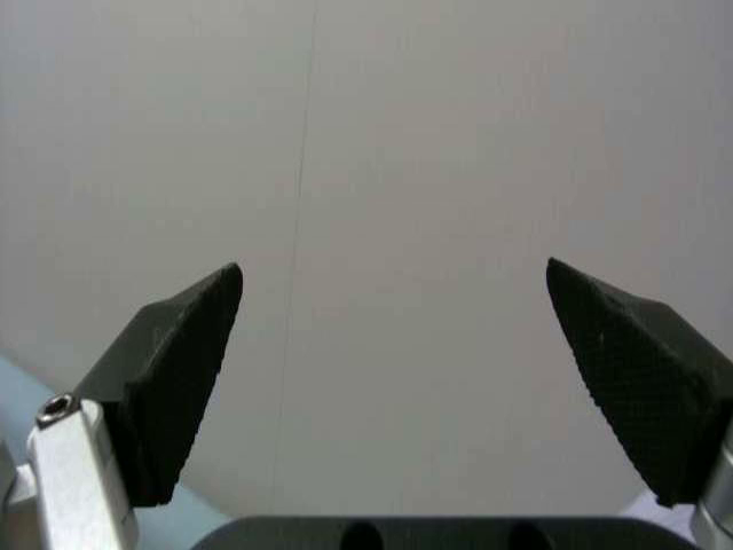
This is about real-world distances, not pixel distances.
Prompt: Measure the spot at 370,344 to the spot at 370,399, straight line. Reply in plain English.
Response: Close to 6.8 centimeters.

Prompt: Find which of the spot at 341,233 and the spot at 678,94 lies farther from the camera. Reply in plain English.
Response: The spot at 341,233, I'd say.

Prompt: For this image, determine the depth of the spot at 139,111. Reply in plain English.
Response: The depth is 81.9 centimeters.

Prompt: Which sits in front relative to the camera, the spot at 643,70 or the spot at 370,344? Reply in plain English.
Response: The spot at 643,70, I think.

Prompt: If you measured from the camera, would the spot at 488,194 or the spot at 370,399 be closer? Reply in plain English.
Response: The spot at 488,194 is closest.

